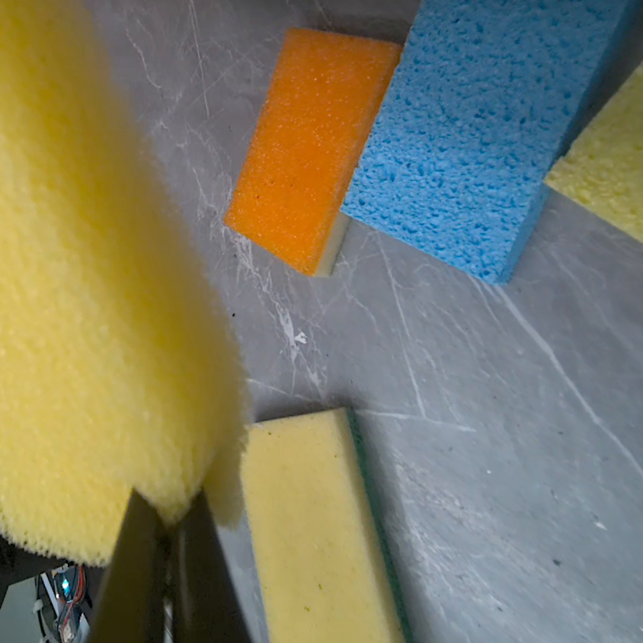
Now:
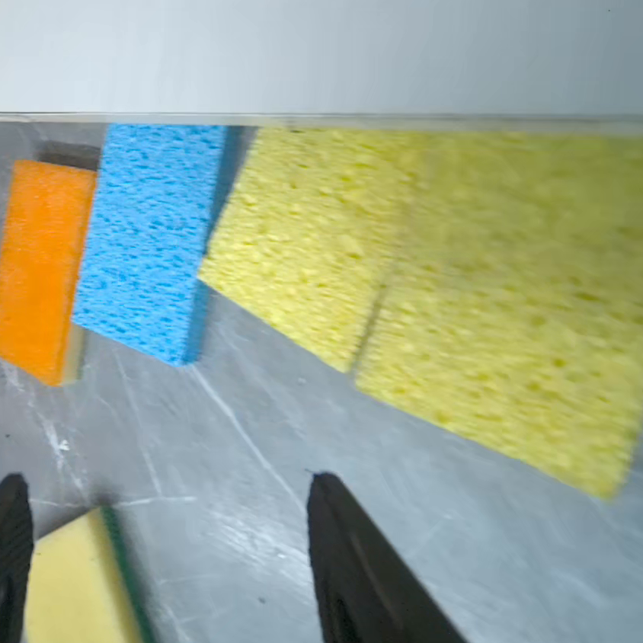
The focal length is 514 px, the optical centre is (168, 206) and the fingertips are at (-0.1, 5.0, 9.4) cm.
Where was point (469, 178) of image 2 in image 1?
out of view
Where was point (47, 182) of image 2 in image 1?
[330, 54]
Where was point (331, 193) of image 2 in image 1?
out of view
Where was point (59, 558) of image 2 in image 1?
[295, 444]
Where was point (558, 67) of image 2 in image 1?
out of view
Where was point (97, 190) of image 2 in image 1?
[399, 67]
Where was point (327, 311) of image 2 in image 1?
out of view
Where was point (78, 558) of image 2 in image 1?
[319, 451]
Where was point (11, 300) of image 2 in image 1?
[264, 179]
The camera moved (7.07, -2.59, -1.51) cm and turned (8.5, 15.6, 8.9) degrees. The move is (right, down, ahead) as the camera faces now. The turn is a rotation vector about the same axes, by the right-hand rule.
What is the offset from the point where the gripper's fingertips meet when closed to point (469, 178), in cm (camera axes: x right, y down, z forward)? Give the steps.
Match in image 1: out of view, so can't triangulate
Depth by eye: about 17.2 cm
Right of the camera = (x - centre x) * depth / focal length = (469 - 168) * 17.2 / 514 = 10.1 cm
Down from the camera = (y - centre y) * depth / focal length = (178 - 206) * 17.2 / 514 = -0.9 cm
Offset = (right, down, depth) - fingertips = (10.1, -0.9, 17.2) - (-0.1, 5.0, 9.4) = (10.2, -5.9, 7.8) cm
Is that point where the fingertips would close? no
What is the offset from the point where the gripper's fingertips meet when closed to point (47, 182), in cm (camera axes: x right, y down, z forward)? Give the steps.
Match in image 1: (330, 54)
Lens distortion: small
Corrected for the turn = (330, 54) rotated by (-8.5, -15.6, -8.9) degrees = (165, 128)
Disparity in x = 165 - 47 = 118 px
Pixels from centre = 165 - 168 = -3 px
Depth = (focal length * move right - pixels from centre * move ahead) / disparity = (514 * 7.07 - (-3) * (-1.51)) / 118 = (3633.98 - 4.53) / 118 = 3629.45 / 118 = 30.8 cm
Right of the camera = (x - centre x) * depth / focal length = (47 - 168) * 30.8 / 514 = -7.3 cm
Down from the camera = (y - centre y) * depth / focal length = (182 - 206) * 30.8 / 514 = -1.4 cm
Offset = (right, down, depth) - fingertips = (-7.3, -1.4, 30.8) - (-0.1, 5.0, 9.4) = (-7.2, -6.4, 21.4) cm
Is that point where the fingertips would close? no
